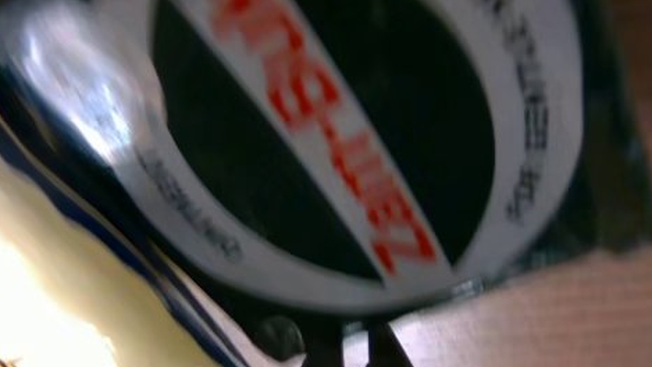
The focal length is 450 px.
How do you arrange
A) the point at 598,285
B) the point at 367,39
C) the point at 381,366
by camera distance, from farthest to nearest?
the point at 598,285, the point at 381,366, the point at 367,39

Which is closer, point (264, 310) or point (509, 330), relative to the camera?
point (264, 310)

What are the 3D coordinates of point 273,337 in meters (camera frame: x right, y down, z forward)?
(-0.009, 0.025, 0.074)

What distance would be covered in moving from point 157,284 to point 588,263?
3.17 inches

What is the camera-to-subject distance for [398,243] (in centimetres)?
6.3

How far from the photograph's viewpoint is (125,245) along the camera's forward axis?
2.59 inches

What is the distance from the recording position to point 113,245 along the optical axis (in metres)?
0.065

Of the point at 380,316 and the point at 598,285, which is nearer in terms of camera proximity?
the point at 380,316

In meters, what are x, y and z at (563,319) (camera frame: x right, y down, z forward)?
(0.053, 0.030, 0.097)

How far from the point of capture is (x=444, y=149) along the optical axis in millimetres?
55

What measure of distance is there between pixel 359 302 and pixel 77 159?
1.77 inches

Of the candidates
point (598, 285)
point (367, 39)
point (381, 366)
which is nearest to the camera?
point (367, 39)

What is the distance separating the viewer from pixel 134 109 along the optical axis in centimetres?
5.8

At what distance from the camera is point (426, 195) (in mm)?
58

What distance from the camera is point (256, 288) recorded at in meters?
0.070

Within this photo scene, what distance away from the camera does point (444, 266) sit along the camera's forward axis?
0.208 ft

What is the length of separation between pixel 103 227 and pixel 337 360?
0.041 meters

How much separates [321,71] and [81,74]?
0.098 ft

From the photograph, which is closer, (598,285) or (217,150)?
(217,150)

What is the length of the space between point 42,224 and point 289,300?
0.036m

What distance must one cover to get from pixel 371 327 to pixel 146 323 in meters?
0.034

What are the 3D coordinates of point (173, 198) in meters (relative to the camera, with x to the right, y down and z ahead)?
(-0.021, 0.002, 0.064)

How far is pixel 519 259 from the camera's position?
0.062 m
